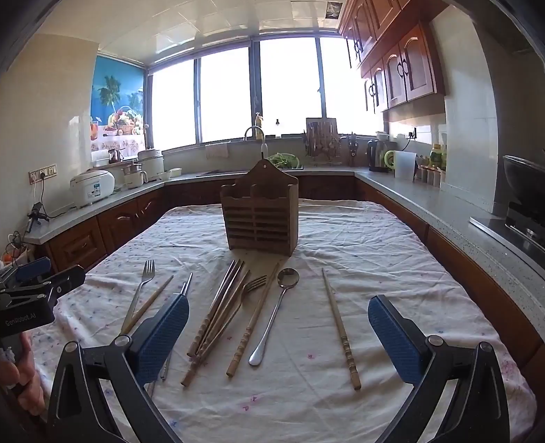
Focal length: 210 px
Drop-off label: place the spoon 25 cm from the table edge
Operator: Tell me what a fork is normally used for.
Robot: picking up and eating food
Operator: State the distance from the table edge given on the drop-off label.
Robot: 25 cm
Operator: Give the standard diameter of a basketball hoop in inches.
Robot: 18 inches
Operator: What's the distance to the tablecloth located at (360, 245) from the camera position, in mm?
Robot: 352 millimeters
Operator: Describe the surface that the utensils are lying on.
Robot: They are lying on a table covered with a pale cloth.
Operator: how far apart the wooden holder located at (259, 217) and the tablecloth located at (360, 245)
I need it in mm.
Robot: 181 millimeters
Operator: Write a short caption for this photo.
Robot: Utensils and a wooden holder are laid out in front of a robot gripper in a bright kitchen.
